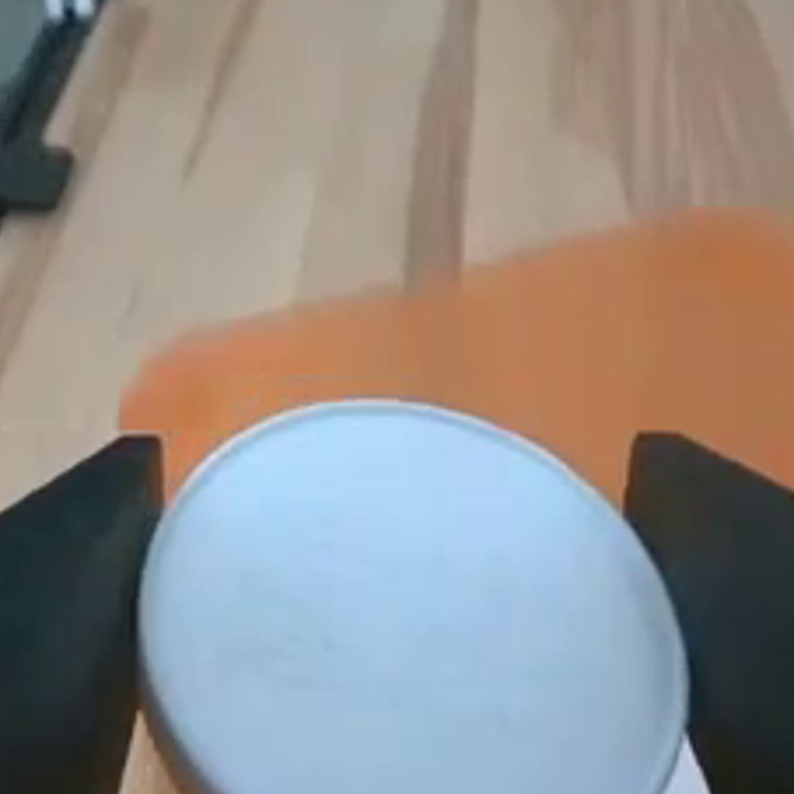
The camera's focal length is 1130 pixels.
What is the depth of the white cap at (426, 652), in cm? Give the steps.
True span ≈ 4.2 cm
Edges: (141, 652), (683, 652)
Span in pixels = 683 − 141 = 542 px
Depth = focal length × true span / span in pixels = 1130 × 4.2 / 542 = 8.8 cm
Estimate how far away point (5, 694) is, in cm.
6.5
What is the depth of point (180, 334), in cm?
30.2
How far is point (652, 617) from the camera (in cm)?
8.9
